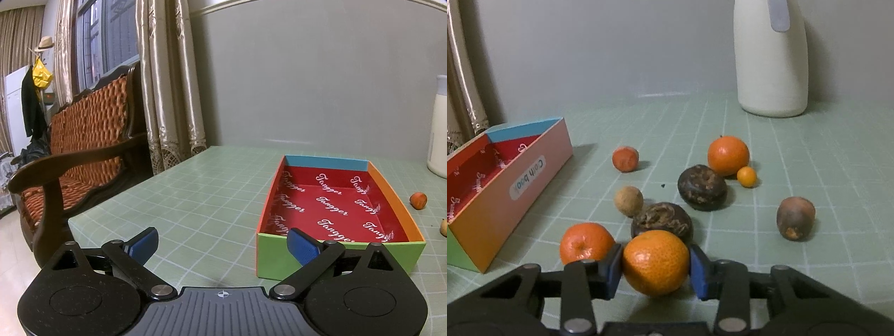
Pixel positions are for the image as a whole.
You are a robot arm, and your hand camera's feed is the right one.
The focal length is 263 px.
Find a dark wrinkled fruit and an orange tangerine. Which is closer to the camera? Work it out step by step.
Dark wrinkled fruit: at (663, 222), depth ≈ 18.2 cm
Orange tangerine: at (656, 261), depth ≈ 12.2 cm
Comparison: 12.2 < 18.2
Closer to the camera: orange tangerine
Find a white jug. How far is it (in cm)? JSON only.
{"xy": [770, 40], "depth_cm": 32.1}
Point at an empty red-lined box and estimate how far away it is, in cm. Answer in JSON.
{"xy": [483, 206], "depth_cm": 19.8}
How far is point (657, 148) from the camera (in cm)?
35.0
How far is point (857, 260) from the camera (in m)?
0.144
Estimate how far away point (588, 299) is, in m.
0.071
